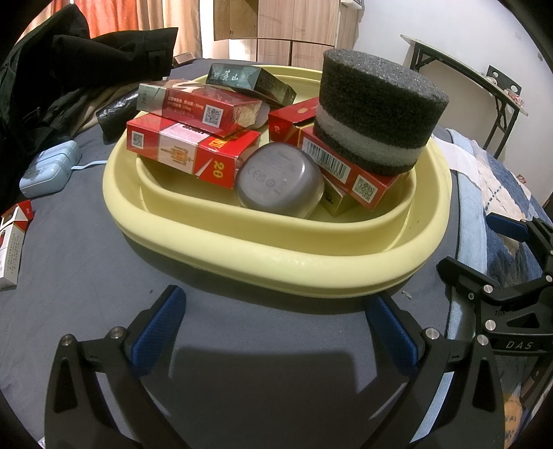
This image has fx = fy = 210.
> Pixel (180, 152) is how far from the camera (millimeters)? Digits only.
118
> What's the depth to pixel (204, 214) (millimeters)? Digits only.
104
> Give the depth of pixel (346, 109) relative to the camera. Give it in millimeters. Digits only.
81
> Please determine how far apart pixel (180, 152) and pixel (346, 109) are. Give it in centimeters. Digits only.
9.8
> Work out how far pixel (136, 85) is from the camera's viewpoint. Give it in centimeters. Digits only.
18.8
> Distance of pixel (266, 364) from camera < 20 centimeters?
yes
